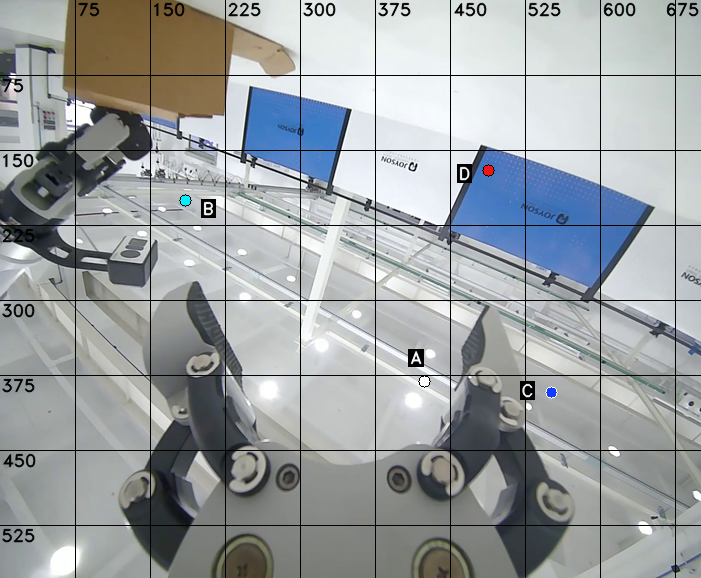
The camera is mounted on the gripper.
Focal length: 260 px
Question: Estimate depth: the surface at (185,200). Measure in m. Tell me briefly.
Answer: Approximately 7.44 metres.

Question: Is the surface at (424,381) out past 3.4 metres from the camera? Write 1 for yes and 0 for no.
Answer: 1

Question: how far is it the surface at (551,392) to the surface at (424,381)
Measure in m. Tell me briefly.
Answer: ~2.66 metres

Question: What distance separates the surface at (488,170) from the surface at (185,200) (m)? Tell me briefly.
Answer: They're about 7.93 metres apart.

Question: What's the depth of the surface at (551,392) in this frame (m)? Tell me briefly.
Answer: Depth: 4.98 metres.

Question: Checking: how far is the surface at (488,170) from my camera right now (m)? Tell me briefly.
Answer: Depth: 2.34 metres.

